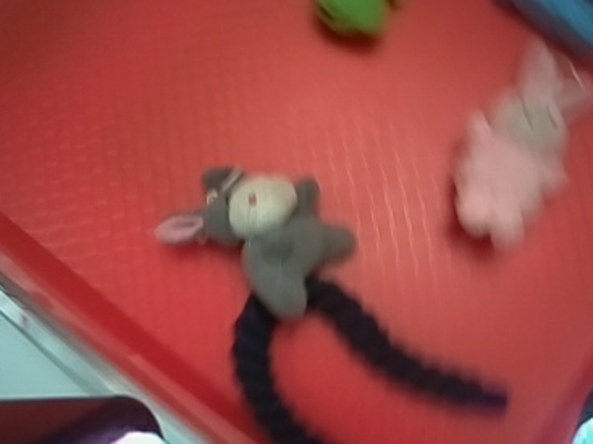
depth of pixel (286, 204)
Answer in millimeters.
249 millimeters
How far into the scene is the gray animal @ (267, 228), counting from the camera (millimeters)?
246 millimeters
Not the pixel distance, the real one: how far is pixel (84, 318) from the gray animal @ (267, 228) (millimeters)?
104 millimeters
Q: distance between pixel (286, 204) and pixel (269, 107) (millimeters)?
72 millimeters
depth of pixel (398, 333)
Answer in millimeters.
270 millimeters
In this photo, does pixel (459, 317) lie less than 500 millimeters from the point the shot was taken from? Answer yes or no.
yes
